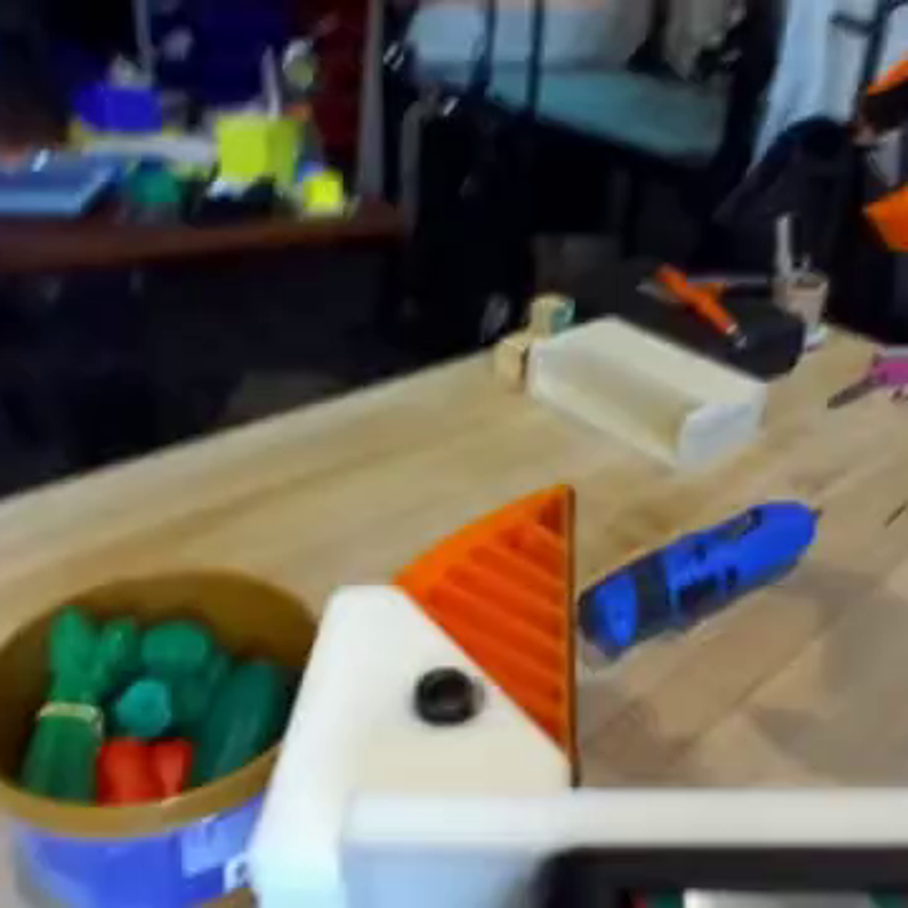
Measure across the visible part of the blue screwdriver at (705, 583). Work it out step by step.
True size ~ 5.2 cm
Edge pixels: (682, 537), (718, 609)
Apparent size = sqrt((718 - 682)**2 + (609 - 537)**2) = 80 px
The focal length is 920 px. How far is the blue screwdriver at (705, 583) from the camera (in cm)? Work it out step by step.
Distance from the camera = focal length * true size / apparent size = 920 * 5.2 / 80 = 59.8 cm
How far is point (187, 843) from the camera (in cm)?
34.1
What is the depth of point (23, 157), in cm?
150.1
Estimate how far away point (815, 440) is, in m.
0.862
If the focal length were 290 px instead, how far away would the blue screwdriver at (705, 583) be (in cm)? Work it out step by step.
Distance from the camera = focal length * true size / apparent size = 290 * 5.2 / 80 = 18.9 cm
